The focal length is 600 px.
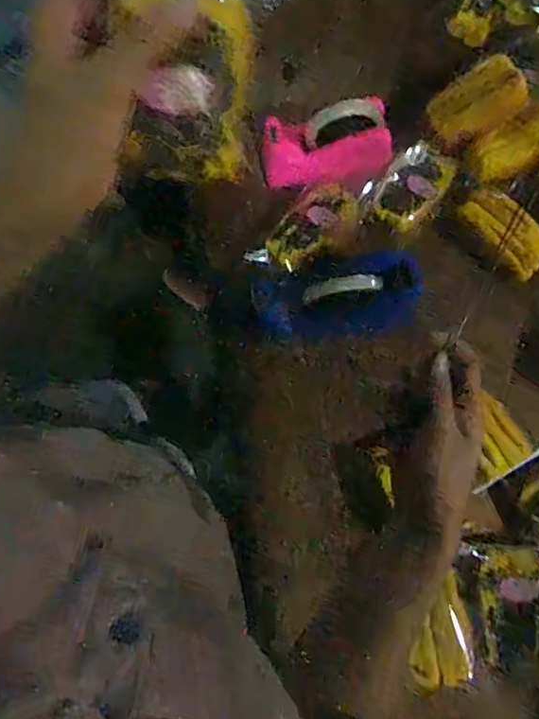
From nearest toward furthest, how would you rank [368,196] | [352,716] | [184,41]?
1. [184,41]
2. [352,716]
3. [368,196]

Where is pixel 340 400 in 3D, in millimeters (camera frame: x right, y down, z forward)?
(79, 44, 659)

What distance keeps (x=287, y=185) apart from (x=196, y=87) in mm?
387

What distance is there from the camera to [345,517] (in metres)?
0.651

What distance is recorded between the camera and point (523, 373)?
668mm

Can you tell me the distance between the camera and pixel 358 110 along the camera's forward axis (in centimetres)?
64.1

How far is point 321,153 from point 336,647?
1.739 ft

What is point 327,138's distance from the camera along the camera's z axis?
2.174 feet

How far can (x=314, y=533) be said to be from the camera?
0.659 metres

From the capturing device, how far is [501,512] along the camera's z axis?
2.105ft

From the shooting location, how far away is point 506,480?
0.639m

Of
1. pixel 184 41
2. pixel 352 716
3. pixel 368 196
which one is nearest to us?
pixel 184 41

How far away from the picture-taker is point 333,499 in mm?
659

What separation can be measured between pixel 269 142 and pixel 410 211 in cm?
18.3

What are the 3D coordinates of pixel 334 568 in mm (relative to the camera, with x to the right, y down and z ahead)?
(69, 215, 643)

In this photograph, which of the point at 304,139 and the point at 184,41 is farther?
the point at 304,139

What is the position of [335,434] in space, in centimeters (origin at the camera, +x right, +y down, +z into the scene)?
(7.3, 8.1, 66.1)

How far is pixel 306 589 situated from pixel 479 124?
0.548m

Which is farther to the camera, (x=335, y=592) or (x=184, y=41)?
(x=335, y=592)

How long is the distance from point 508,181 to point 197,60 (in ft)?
1.574

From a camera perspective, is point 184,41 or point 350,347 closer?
point 184,41

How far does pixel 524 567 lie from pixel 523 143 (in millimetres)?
458

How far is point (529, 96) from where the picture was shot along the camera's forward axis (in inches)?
25.29
